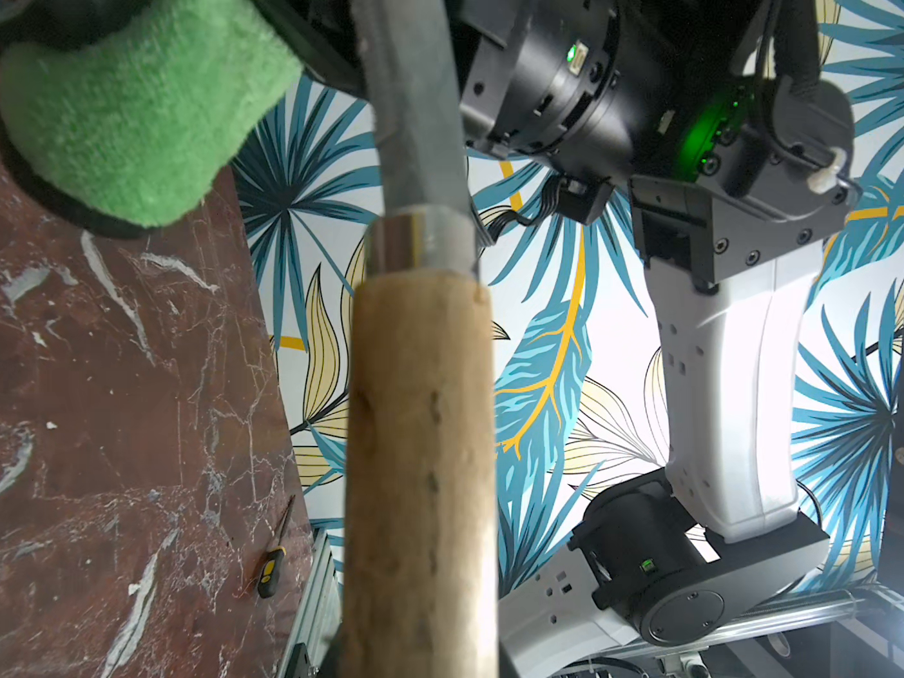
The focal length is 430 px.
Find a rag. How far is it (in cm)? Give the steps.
Pixel: (138, 113)
Edge pixels: (24, 157), (300, 66)
Size in pixels = sqrt((300 - 24)^2 + (157 - 66)^2) = 291 px
True size ≈ 6.7 cm
Distance = focal length * true size / size in pixels = 430 * 6.7 / 291 = 9.9 cm
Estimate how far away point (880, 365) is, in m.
0.677
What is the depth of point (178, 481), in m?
0.318
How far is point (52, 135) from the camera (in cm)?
9.3
